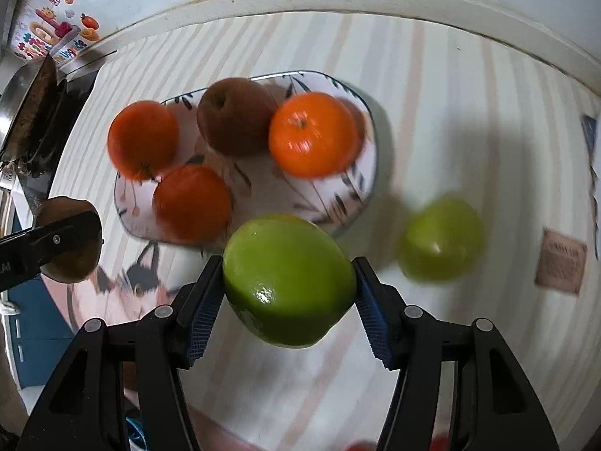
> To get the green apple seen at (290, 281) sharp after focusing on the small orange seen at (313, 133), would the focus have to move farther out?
No.
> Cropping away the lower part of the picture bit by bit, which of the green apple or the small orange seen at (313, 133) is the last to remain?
The small orange.
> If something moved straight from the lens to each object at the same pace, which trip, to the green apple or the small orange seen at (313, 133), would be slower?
The small orange.
